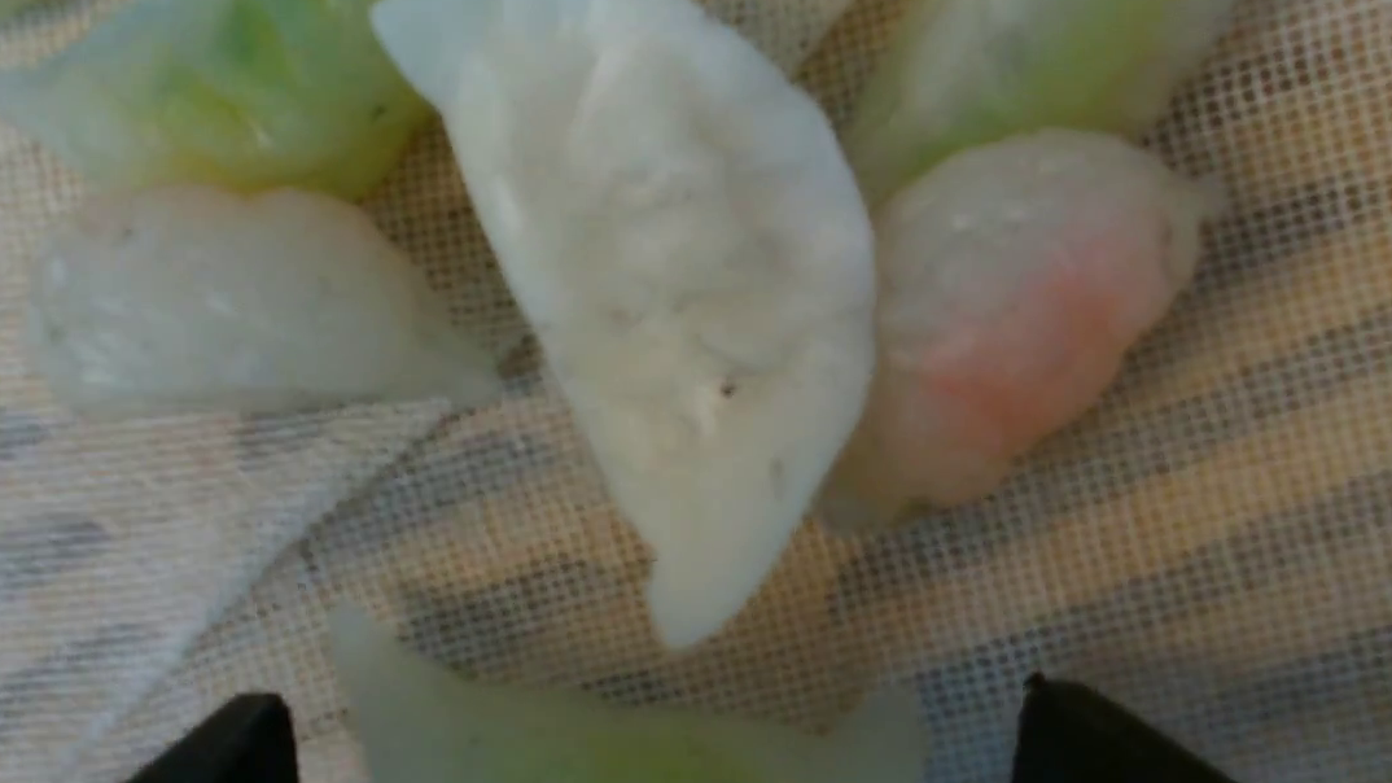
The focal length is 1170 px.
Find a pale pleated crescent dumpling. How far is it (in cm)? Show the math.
Position in the image: (647, 153)
Edges: (531, 321), (849, 172)
Size in the image = sqrt((849 - 531)^2 + (321 - 172)^2) = 351 px
Real size ≈ 3.1 cm
Depth = focal length * real size / size in the image = 1170 * 3.1 / 351 = 10.3 cm
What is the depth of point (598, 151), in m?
0.106
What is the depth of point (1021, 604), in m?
0.125
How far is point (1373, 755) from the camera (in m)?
0.118
